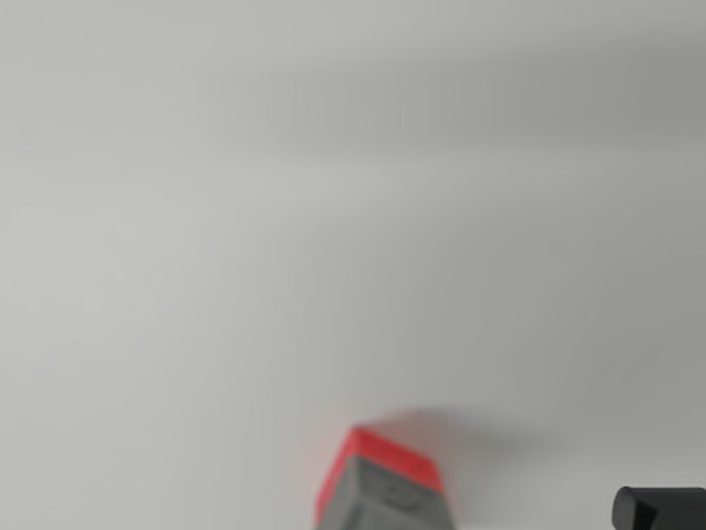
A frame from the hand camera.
How distant is pixel (272, 21) from the plain white tabletop near (259, 189)? Tell me briefly. Approximately 9 cm.
Give a pixel on a red cube, and its distance along the optical axis in cm. (380, 459), 45 cm
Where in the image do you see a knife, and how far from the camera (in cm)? I don't see a knife.
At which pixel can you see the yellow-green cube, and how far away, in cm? The camera can't see the yellow-green cube from here.
how about pixel (341, 42), is it farther than 97 cm from the camera No
So how far away from us is pixel (117, 291) in this picture? Tell me briefly. Looks like 47 cm.
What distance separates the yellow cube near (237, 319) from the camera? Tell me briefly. I can't see the yellow cube here.
